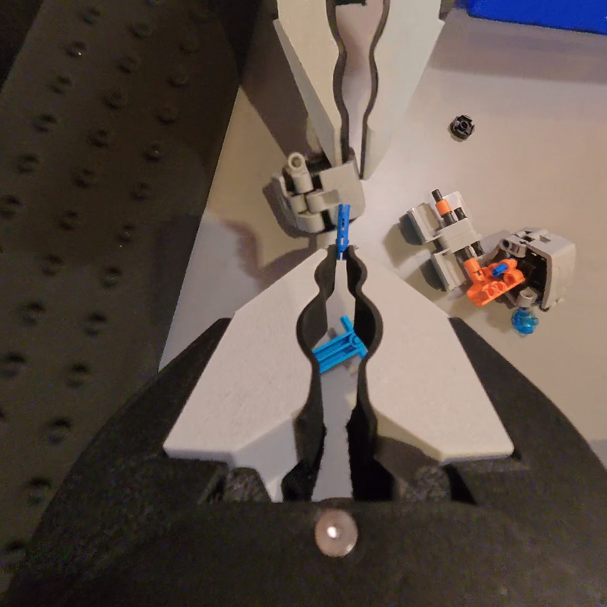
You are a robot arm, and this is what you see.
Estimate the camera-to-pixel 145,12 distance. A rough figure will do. 19 centimetres
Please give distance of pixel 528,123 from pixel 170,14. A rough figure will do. 24 centimetres
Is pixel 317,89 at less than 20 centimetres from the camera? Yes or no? yes
